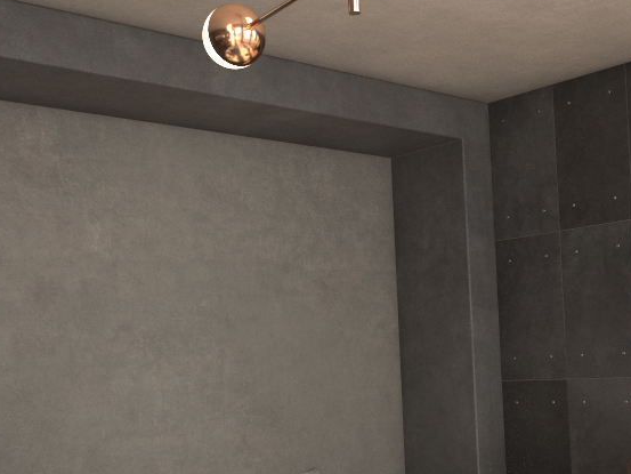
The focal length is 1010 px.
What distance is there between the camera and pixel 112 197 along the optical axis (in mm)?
6239

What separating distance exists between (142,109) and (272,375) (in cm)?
196

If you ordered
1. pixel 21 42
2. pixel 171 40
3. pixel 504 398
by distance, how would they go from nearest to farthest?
pixel 21 42 < pixel 171 40 < pixel 504 398

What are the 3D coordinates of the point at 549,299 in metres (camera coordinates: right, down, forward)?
(1.62, 0.43, 6.91)

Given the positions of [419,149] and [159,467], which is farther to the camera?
[419,149]

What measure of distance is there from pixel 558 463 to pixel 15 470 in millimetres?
3540

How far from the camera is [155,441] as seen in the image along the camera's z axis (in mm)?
6192

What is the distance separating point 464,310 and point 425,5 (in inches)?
97.0

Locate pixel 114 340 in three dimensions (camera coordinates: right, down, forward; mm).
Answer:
(-1208, 629, 6116)

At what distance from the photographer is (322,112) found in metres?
6.41

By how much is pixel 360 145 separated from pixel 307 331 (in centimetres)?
140

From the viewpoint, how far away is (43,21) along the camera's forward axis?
17.4ft

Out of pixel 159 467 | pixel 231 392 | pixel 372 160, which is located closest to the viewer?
pixel 159 467

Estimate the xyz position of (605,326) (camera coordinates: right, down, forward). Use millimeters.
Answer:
(1912, 584, 6537)

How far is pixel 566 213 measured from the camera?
6.85 m

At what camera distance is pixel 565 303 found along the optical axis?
22.3 feet

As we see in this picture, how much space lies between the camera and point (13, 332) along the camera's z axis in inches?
225

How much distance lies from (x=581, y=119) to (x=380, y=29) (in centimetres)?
179

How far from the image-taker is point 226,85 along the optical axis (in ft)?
19.6

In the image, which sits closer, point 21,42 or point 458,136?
point 21,42

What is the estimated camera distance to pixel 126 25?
5.60m

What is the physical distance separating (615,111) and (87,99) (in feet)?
10.9
